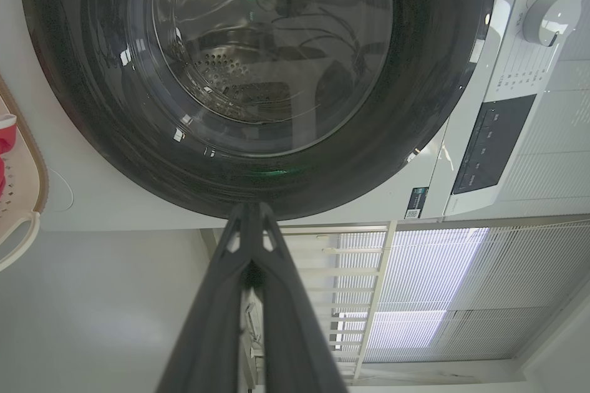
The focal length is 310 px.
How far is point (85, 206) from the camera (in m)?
0.472
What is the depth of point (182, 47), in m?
0.386
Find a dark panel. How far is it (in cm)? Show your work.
Position in the image: (494, 143)
Edges: (471, 190), (509, 98)
Size in pixels = sqrt((509 - 471)^2 + (190 - 98)^2) = 100 px
Real size: about 13.8 cm
Distance = focal length * real size / size in pixels = 310 * 13.8 / 100 = 42.8 cm
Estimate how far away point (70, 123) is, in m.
0.395
